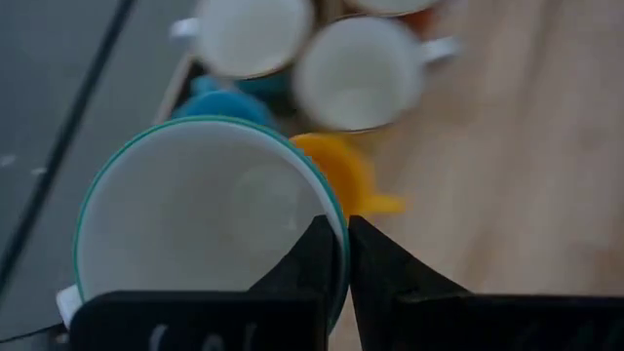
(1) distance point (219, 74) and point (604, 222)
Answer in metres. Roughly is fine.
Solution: ~0.43 m.
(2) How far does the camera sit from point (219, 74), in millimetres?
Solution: ~246 mm.
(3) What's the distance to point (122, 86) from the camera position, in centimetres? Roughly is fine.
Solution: ~138 cm.
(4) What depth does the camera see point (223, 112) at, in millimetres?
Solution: ~278 mm.
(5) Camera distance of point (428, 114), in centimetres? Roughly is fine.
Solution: ~38 cm.
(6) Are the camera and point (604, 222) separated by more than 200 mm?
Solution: Yes.
